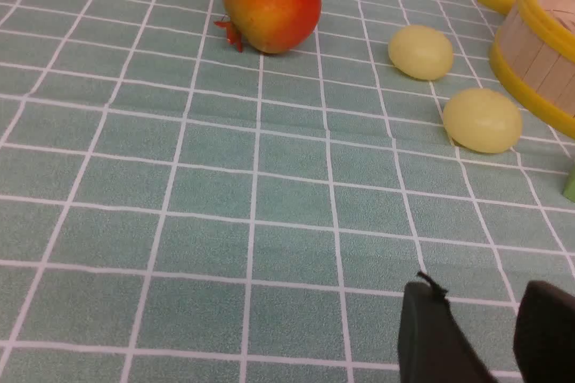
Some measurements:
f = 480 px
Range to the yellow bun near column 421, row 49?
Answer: 390 mm
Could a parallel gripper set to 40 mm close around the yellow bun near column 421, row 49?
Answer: no
